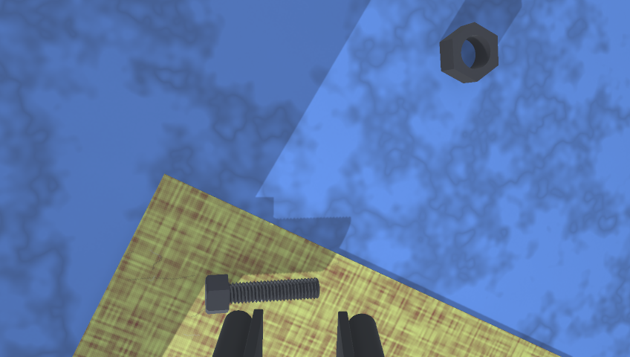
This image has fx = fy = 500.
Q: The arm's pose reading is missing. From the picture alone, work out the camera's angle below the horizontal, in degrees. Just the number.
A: 73
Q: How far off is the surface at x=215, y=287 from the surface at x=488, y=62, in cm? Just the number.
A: 13.1
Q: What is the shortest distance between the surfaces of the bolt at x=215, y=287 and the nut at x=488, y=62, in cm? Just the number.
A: 9.4
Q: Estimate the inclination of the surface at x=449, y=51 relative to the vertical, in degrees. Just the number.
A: 1
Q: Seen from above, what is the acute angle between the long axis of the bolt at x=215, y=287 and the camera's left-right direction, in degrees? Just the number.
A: 2
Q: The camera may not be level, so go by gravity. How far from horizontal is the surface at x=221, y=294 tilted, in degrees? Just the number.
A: 0
